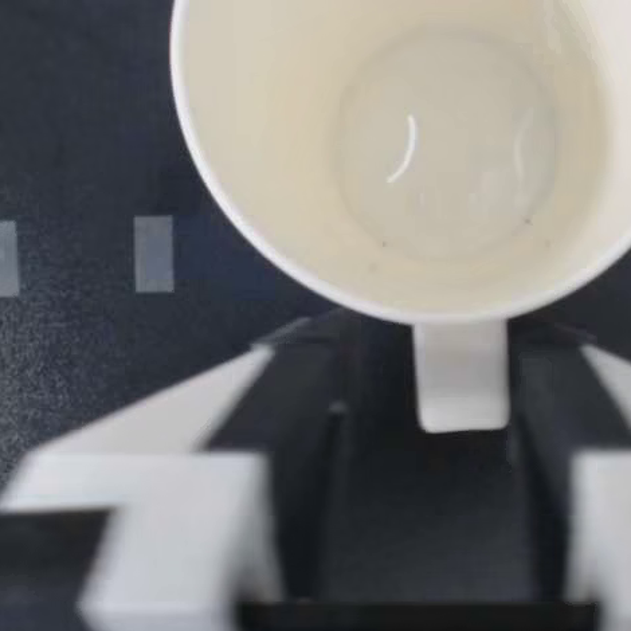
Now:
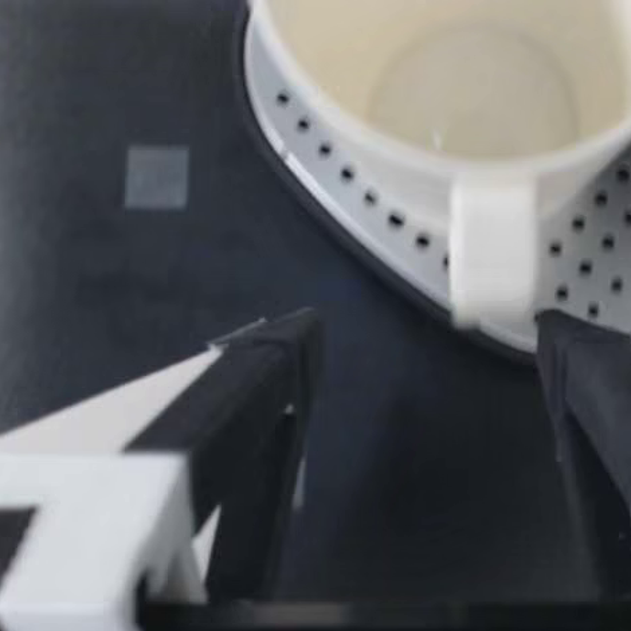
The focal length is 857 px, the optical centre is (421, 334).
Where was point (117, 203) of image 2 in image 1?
out of view
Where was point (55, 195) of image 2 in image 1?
out of view
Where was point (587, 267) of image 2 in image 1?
out of view
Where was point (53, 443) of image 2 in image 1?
on the gripper
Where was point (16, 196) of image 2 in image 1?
out of view
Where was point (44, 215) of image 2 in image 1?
out of view
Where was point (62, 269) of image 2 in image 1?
out of view
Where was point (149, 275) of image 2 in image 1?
out of view
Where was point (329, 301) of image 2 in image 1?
out of view
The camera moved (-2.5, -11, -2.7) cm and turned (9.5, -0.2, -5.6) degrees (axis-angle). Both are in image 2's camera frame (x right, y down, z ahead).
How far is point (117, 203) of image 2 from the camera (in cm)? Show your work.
In image 1: out of view, so can't triangulate
Estimated depth: about 26.0 cm
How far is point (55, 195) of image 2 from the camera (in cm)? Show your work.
In image 1: out of view, so can't triangulate
Estimated depth: about 26.1 cm
